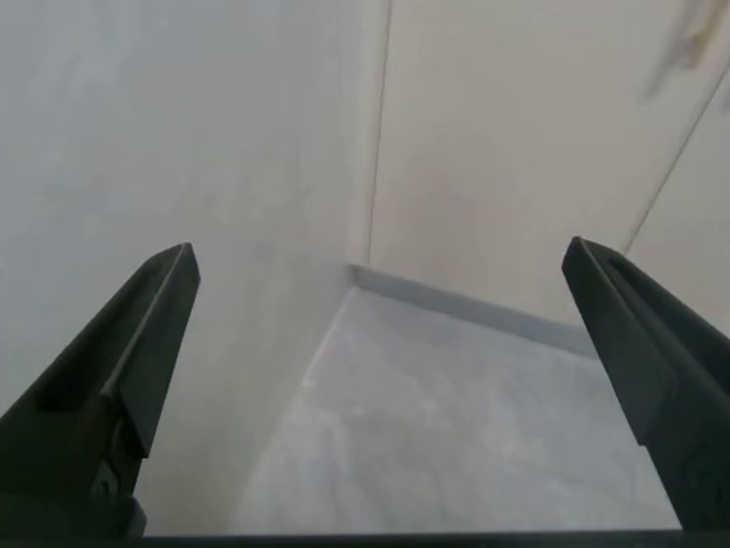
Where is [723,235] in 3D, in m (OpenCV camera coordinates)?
(0.482, -0.052, 0.680)

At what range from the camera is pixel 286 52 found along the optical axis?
492 millimetres

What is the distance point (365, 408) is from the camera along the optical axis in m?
0.833

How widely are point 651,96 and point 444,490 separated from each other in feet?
1.973

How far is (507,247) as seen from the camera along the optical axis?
31.63 inches

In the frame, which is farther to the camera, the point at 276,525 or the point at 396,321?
the point at 396,321

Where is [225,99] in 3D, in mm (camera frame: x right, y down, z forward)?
(-120, -149, 420)

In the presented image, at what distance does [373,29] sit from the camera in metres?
0.662

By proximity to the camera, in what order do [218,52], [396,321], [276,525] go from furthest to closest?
[396,321]
[276,525]
[218,52]

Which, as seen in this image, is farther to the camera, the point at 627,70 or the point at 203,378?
the point at 627,70

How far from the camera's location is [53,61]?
10.06 inches

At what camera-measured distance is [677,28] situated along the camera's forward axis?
0.551 m

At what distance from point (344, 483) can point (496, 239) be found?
0.446 metres

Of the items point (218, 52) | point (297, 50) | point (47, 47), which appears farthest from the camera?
point (297, 50)

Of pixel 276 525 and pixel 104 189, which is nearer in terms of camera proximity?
pixel 104 189

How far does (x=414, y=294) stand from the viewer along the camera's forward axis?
1001 mm

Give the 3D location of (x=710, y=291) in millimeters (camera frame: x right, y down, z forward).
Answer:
(507, 26, 740)

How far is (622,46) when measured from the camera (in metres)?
0.578

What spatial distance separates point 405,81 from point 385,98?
3.9 centimetres

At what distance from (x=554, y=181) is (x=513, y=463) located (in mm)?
440

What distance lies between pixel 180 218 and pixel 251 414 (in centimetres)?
35.3

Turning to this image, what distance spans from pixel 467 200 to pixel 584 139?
184 millimetres

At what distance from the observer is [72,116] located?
27.7 cm
